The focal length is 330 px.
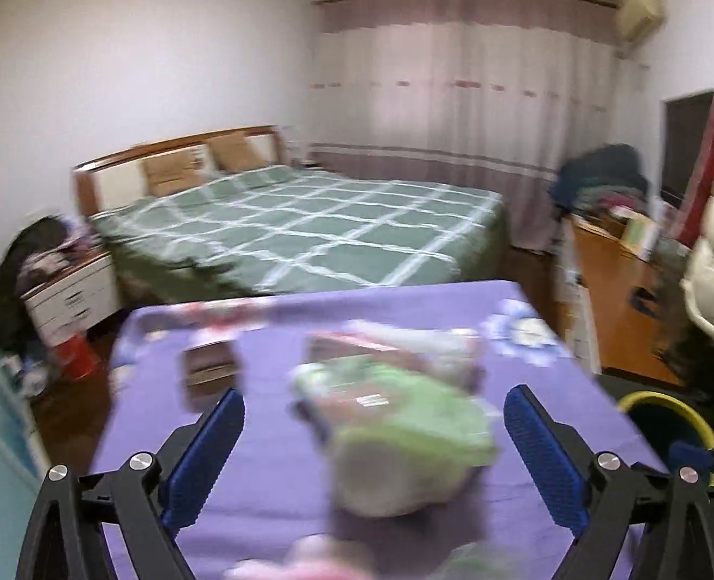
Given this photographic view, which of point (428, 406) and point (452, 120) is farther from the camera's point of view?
point (452, 120)

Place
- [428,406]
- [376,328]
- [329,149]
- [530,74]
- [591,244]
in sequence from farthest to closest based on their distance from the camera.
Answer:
[329,149] > [530,74] > [591,244] > [376,328] > [428,406]

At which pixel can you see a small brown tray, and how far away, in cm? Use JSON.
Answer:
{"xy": [210, 365], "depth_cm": 38.7}

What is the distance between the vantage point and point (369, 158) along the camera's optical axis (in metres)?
3.214

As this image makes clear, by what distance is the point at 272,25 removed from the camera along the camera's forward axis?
242.1 centimetres

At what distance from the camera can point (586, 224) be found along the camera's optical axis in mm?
1626

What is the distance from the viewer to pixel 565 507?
0.059 meters

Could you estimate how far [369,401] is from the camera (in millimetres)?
205

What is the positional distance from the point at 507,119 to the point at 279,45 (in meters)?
2.282

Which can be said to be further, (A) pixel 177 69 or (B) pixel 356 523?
(A) pixel 177 69

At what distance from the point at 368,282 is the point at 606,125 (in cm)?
275.4

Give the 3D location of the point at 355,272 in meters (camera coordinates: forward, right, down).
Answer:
(1.020, -0.005, -0.054)

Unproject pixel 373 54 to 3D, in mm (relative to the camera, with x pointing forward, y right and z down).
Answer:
(2733, 144, -2354)

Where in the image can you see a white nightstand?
(69, 297)

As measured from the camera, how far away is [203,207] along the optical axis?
1.888 m

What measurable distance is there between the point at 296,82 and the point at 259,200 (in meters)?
1.852

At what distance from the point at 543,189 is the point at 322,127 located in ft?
7.628

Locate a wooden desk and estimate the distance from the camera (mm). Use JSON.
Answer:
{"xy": [618, 302], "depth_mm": 860}

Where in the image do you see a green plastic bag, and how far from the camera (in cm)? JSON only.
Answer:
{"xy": [400, 422], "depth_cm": 19.6}

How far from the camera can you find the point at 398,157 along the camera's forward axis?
3080 millimetres

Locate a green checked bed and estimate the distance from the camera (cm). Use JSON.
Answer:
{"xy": [308, 226], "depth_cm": 145.4}

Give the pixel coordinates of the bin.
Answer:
(661,427)

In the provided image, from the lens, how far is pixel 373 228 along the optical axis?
4.577 ft
